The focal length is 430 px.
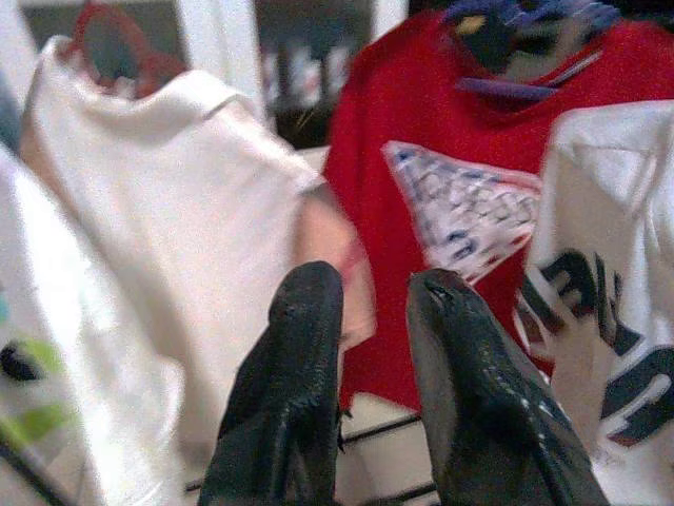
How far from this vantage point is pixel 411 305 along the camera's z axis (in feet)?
0.309

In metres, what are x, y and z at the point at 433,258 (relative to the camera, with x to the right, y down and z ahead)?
(0.121, 0.008, 0.586)

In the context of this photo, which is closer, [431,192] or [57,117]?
[57,117]

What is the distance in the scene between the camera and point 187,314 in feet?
1.312

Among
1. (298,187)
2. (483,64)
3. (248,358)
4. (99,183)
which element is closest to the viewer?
(248,358)

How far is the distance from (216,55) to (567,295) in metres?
0.754

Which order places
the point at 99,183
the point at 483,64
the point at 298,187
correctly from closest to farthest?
1. the point at 298,187
2. the point at 99,183
3. the point at 483,64

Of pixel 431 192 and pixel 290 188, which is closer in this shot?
pixel 290 188

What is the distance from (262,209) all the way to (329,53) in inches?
29.47

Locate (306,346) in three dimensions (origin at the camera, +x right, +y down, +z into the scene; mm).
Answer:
(-6, 15, 70)

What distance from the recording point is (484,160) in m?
0.491

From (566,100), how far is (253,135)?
33.0 centimetres

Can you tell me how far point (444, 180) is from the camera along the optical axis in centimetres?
52.2

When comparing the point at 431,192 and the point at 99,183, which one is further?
the point at 431,192

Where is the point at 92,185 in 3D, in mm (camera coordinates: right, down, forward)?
(-212, -57, 356)

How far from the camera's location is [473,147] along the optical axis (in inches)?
19.28

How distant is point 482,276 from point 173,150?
0.420m

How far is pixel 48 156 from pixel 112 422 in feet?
0.741

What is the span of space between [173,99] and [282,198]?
3.84 inches

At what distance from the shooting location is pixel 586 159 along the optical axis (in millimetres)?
317

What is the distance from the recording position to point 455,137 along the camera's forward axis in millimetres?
493

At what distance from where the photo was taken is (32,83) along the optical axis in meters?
0.335

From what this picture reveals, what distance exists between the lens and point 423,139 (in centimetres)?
51.0
